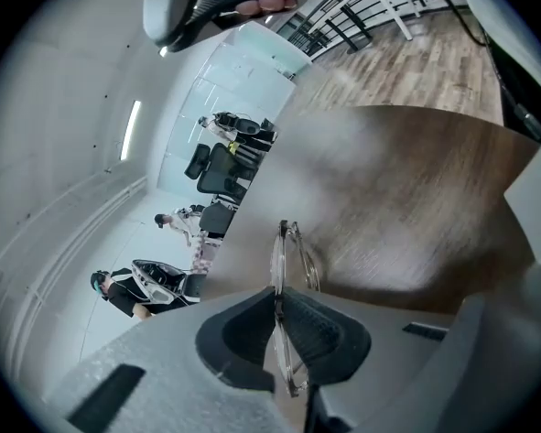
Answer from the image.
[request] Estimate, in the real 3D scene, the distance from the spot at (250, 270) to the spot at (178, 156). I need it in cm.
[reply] 420.3 cm
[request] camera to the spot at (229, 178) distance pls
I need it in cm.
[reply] 141.3 cm
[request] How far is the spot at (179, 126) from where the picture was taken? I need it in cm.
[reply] 284.7 cm
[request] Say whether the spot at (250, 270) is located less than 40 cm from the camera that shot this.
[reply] Yes
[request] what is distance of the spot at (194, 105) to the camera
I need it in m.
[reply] 2.701 m
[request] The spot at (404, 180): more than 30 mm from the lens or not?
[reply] Yes
